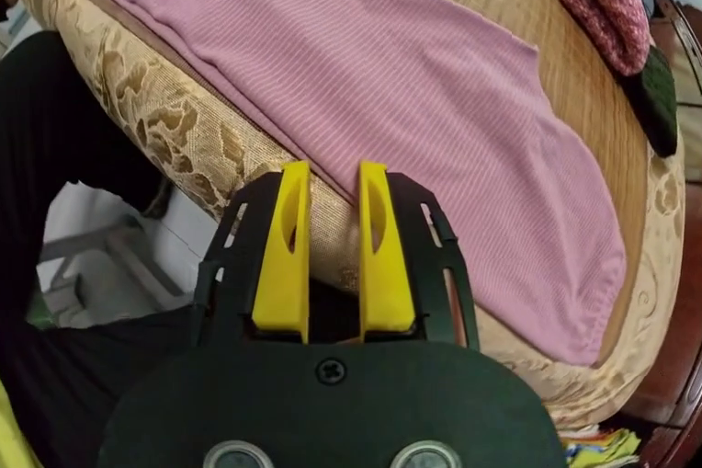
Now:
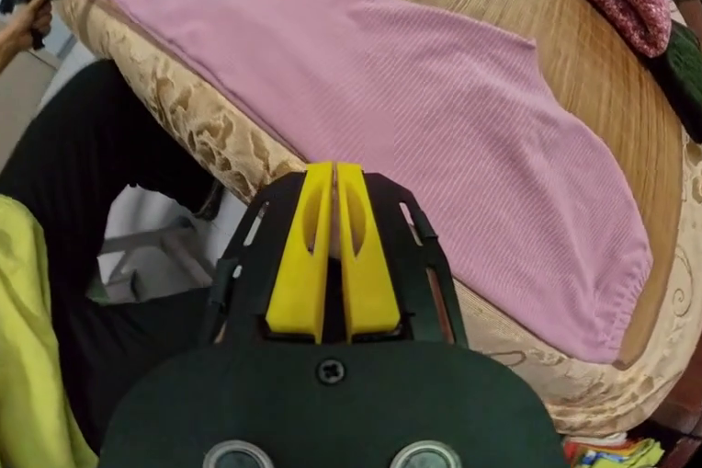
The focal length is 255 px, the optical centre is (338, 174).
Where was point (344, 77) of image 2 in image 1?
[346, 59]
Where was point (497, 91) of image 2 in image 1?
[504, 93]
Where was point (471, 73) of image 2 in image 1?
[480, 71]
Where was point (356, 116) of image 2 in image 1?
[361, 105]
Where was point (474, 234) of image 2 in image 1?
[481, 243]
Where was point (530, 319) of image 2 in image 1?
[529, 326]
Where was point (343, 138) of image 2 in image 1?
[345, 131]
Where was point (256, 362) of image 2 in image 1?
on the gripper
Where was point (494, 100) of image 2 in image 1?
[502, 102]
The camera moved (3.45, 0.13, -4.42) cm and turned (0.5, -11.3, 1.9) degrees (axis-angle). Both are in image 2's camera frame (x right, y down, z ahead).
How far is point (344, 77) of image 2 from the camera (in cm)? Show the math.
Same point in image 1: (346, 59)
Lens distortion: too large to triangulate
Depth ≈ 22.5 cm
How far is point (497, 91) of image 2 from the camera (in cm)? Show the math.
Same point in image 1: (504, 93)
Lens distortion: too large to triangulate
Depth ≈ 21.2 cm
